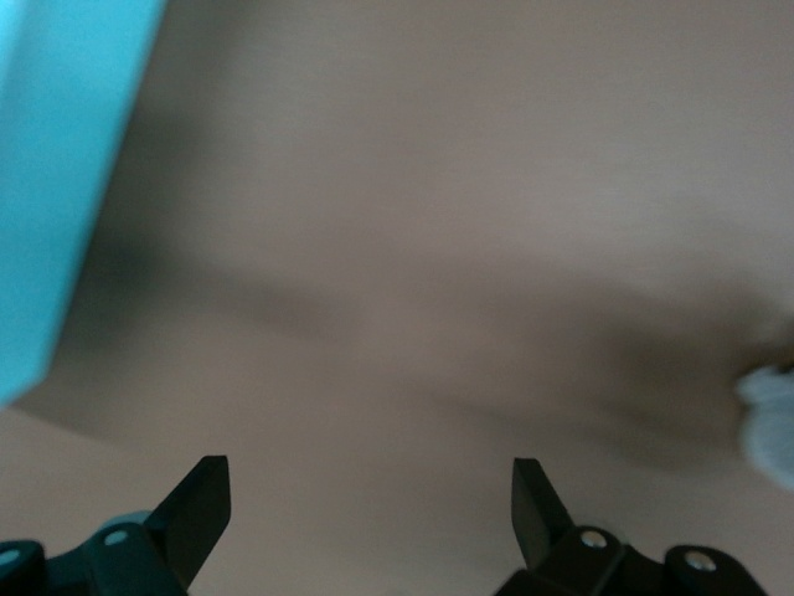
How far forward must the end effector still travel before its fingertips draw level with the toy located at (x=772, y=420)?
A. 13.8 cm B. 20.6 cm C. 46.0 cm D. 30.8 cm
A.
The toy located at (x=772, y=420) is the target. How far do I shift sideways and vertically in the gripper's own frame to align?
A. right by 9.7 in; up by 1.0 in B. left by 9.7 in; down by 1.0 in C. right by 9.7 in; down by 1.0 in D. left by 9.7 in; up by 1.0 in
C.
